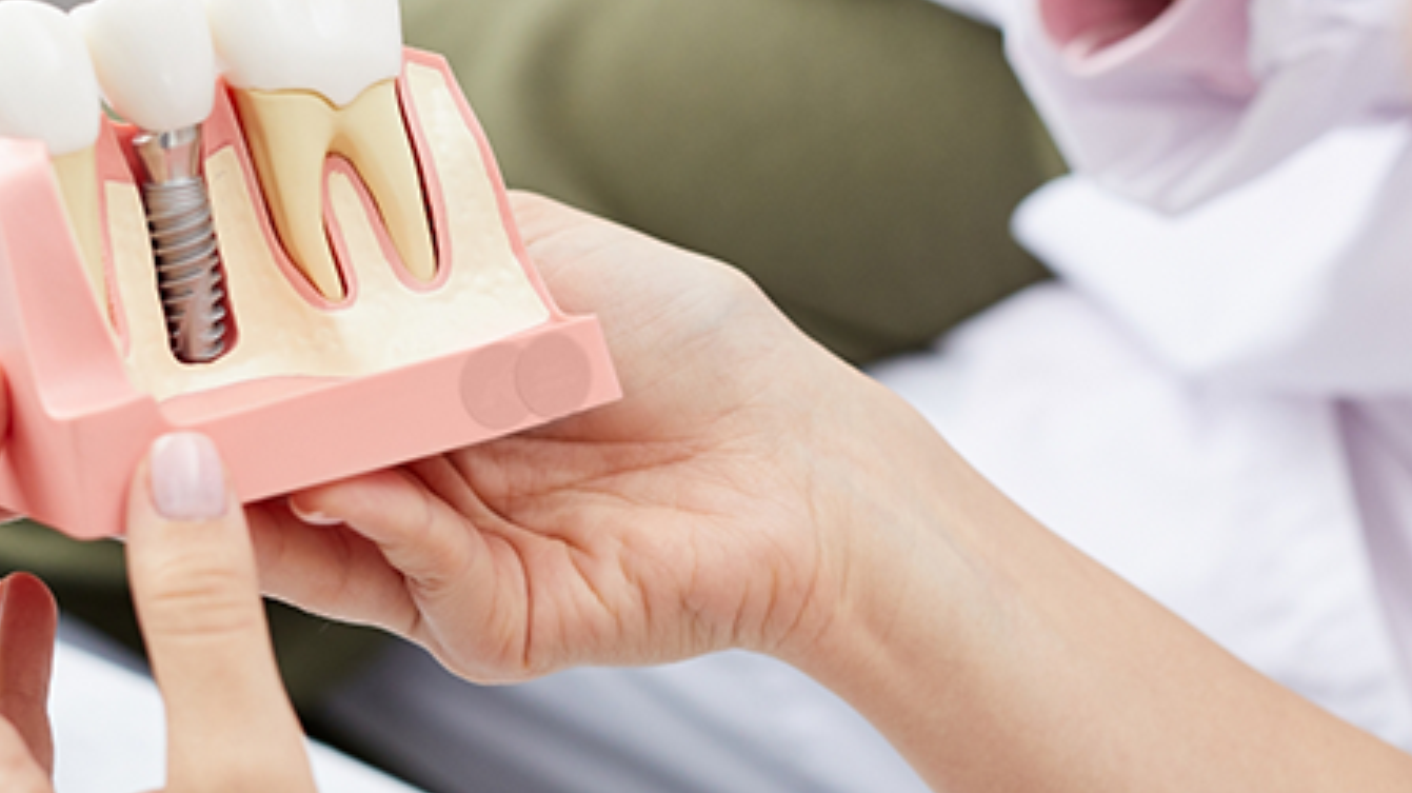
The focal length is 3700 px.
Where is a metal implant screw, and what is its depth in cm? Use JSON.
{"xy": [184, 241], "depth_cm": 56.2}
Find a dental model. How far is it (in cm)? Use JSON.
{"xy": [235, 238], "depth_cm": 58.0}
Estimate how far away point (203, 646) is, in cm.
49.1
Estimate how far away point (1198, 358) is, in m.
0.75
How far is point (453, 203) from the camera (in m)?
0.58
